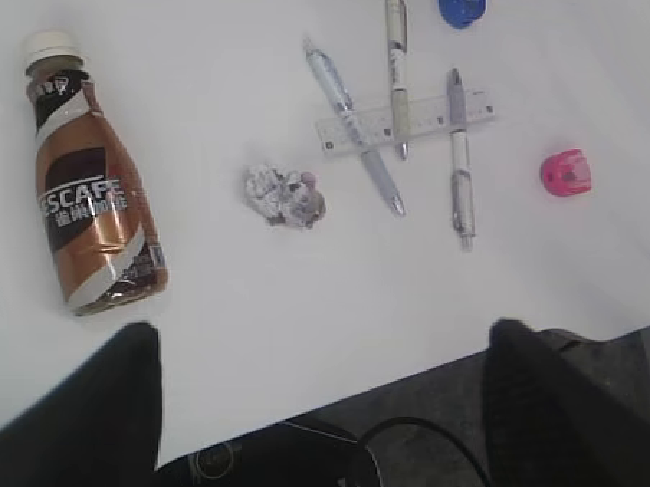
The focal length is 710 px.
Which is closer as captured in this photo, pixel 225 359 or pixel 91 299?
pixel 91 299

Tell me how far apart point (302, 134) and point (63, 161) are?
181 millimetres

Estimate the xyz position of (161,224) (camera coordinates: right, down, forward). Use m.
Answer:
(-0.106, -0.012, 0.458)

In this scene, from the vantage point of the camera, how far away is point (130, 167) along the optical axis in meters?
0.409

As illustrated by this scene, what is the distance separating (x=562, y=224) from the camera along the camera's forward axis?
604 mm

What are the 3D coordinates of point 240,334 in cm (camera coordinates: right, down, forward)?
(-5.5, 5.9, 46.9)

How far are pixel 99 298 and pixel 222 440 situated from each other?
130 millimetres

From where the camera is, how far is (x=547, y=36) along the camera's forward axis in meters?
0.633

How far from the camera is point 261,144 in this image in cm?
49.6

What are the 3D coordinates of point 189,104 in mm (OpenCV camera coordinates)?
(-93, -96, 478)

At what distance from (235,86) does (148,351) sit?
408 mm

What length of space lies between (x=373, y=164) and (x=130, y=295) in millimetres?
215

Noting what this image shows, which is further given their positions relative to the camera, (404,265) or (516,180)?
(516,180)

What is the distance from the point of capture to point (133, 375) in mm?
103

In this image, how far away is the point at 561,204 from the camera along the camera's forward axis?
0.606 meters

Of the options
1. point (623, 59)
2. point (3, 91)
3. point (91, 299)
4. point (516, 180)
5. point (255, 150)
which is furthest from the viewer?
point (623, 59)

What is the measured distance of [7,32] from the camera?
43.5 cm

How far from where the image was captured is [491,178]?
1.899 feet

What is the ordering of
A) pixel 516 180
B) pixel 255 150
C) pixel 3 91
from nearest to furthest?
pixel 3 91
pixel 255 150
pixel 516 180

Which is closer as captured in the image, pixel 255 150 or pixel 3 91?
pixel 3 91

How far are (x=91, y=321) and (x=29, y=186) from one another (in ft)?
0.296

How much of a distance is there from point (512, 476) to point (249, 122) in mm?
412

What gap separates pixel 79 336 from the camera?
42.7 cm
